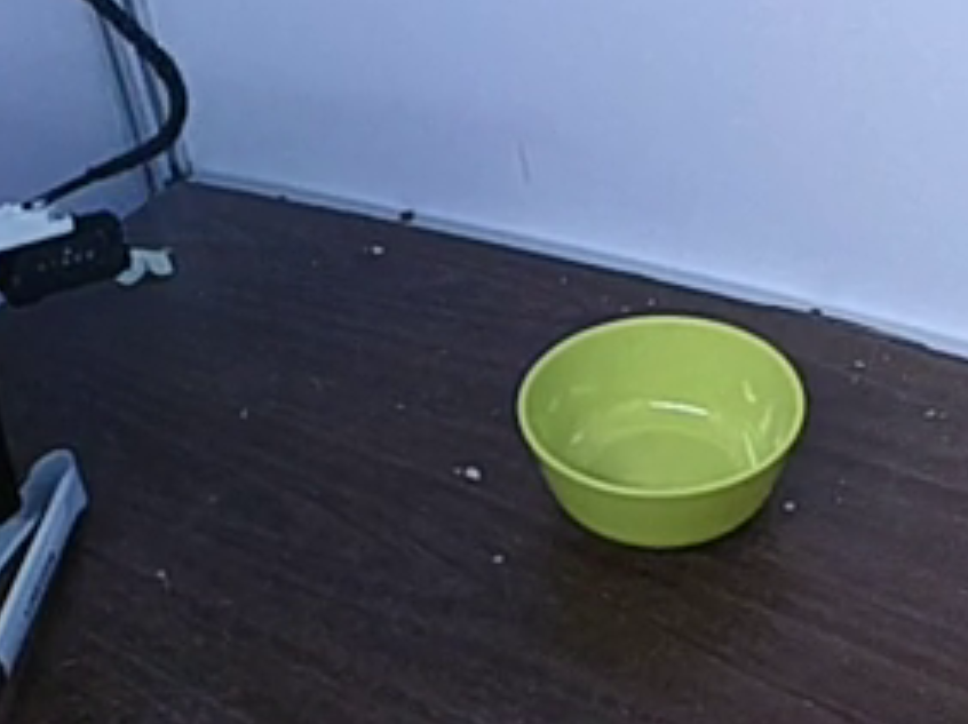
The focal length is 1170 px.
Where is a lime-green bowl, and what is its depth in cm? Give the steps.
Location: (660, 420)
Edge pixels: (523, 432), (798, 432)
Span in pixels = 798 - 523 = 275 px
Physical span ≈ 11.0 cm
Depth = focal length * physical span / span in pixels = 1170 * 11.0 / 275 = 46.8 cm
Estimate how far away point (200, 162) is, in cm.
83.8
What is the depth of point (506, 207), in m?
0.681
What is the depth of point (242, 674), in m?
0.441
